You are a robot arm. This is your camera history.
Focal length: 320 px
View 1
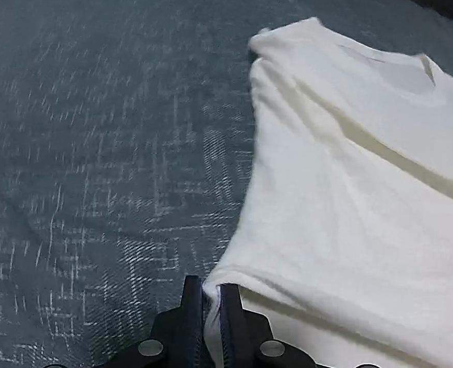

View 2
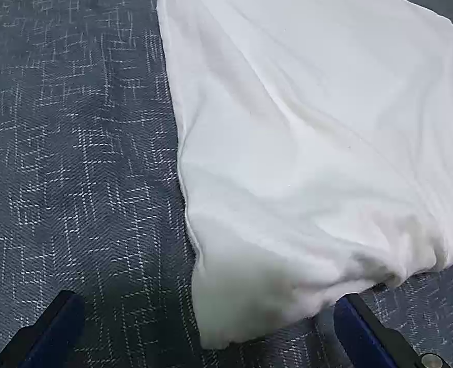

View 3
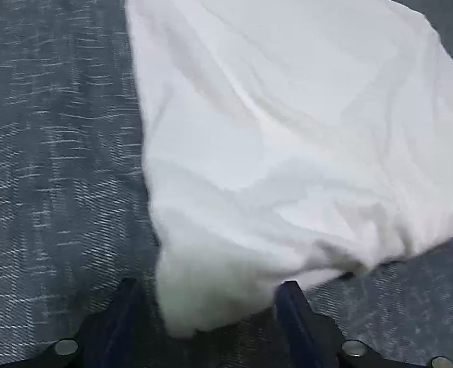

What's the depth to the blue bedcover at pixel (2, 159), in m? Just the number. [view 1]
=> 0.147
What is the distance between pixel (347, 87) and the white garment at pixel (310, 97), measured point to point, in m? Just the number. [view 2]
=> 0.038
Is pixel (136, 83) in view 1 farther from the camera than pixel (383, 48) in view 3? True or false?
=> False.
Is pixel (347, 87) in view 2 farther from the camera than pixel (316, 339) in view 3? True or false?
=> True.
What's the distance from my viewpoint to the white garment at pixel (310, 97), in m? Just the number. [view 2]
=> 0.173
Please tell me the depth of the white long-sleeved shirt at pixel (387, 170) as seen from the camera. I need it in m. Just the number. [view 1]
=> 0.182
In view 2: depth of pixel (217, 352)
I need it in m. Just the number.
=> 0.115
